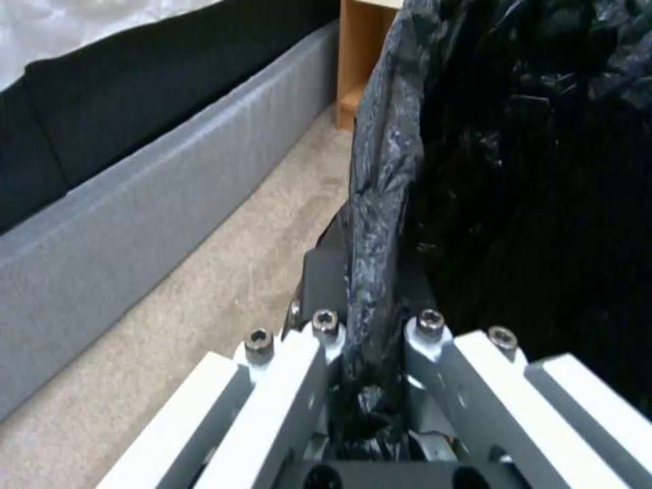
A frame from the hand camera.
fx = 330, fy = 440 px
deeper object, the spot at pixel (145, 54) vs the spot at pixel (227, 98): The spot at pixel (227, 98)
the spot at pixel (214, 276) observed depth: 25.3in
depth reading for the spot at pixel (138, 34): 19.7in
depth of the spot at pixel (597, 91): 6.0in
the spot at pixel (247, 139) depth from viewpoint: 29.2in
